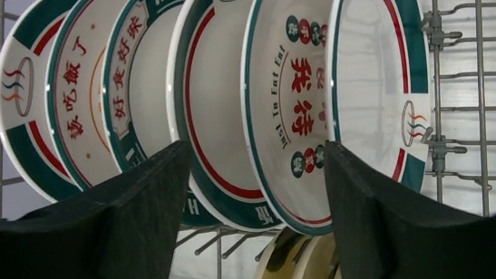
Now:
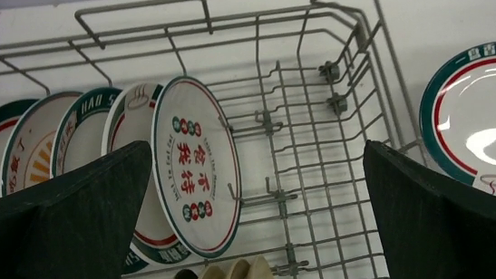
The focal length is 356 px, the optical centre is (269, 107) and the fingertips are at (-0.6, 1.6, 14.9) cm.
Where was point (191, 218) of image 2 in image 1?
[304, 171]
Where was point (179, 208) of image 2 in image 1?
[287, 158]
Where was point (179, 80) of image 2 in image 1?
out of view
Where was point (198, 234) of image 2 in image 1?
[302, 195]
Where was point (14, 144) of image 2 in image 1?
[66, 47]
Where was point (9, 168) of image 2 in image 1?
[61, 81]
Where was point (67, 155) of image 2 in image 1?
[135, 66]
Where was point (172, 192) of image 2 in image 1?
[278, 136]
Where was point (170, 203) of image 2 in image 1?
[264, 153]
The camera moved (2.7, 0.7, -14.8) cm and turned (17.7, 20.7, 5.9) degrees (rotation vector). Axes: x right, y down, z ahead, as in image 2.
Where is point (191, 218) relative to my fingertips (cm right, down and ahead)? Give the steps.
In image 1: (304, 171)
Lens distortion: small
Without the rotation = (304, 171) rotated by (-17.7, -20.7, -5.9) degrees = (183, 303)
Shift in y = 303 - 218 = 85 px
Pixels from centre = 303 - 107 = 196 px
Depth = (focal length * move down - pixels from centre * move ahead) / shift = (356 * 0.7 - 196 * (-14.8)) / 85 = (249.2 - (-2900.8)) / 85 = 3150 / 85 = 37.1 cm
Right of the camera ≈ -8.2 cm
Down from the camera ≈ 11.7 cm
Offset = (right, down, depth) - fingertips = (-8.2, 11.7, 37.1) - (-0.6, 1.6, 14.9) = (-7.6, 10.1, 22.2) cm
Between the fingers? no
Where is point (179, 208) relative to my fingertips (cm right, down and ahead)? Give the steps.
In image 1: (287, 158)
Lens distortion: small
Without the rotation = (287, 158) rotated by (-17.7, -20.7, -5.9) degrees = (161, 291)
Shift in y = 291 - 208 = 83 px
Pixels from centre = 291 - 107 = 184 px
Depth = (focal length * move down - pixels from centre * move ahead) / shift = (356 * 0.7 - 184 * (-14.8)) / 83 = (249.2 - (-2723.2)) / 83 = 2972.4 / 83 = 35.8 cm
Right of the camera = (x - centre x) * depth / focal length = (179 - 269) * 35.8 / 356 = -9.1 cm
Down from the camera = (y - centre y) * depth / focal length = (208 - 107) * 35.8 / 356 = 10.2 cm
Offset = (right, down, depth) - fingertips = (-9.1, 10.2, 35.8) - (-0.6, 1.6, 14.9) = (-8.5, 8.6, 20.9) cm
Between the fingers? no
